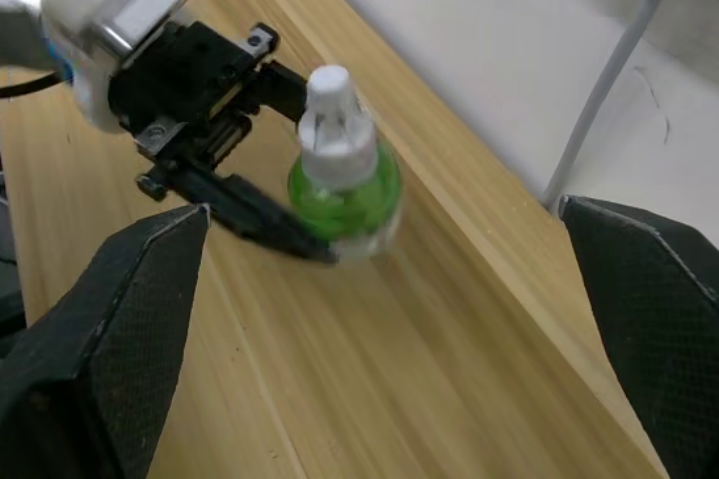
width of the white cap at 336,130	0.03 m
lens-to-white cap at 336,130 distance	0.19 m
the white cap at 336,130 measured length	0.05 m
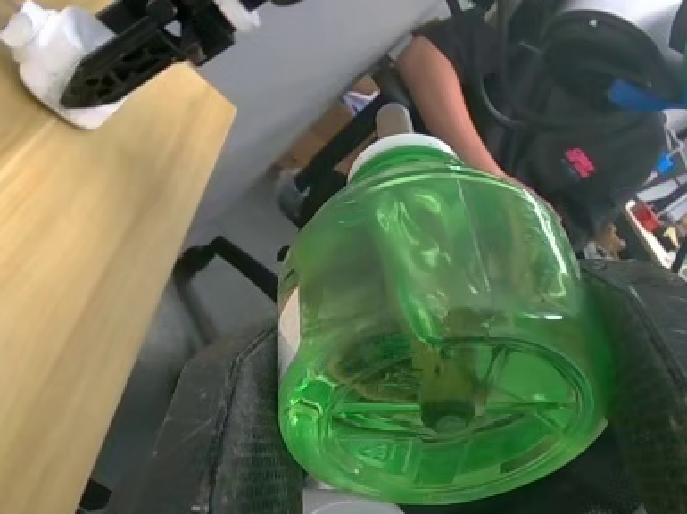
width of the bottle at 445,354	0.04 m
lens-to-bottle at 445,354 distance	0.08 m
